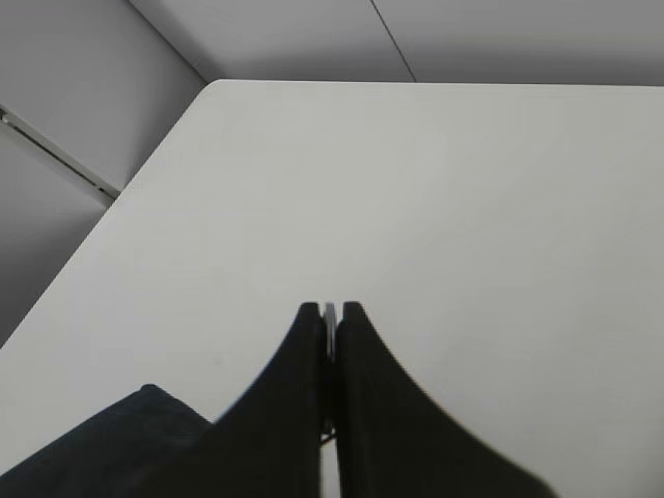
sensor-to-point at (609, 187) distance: 0.332 m
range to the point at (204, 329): 0.467 m
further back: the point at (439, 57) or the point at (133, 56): The point at (133, 56)
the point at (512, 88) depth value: 0.428 m
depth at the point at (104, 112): 0.710 m
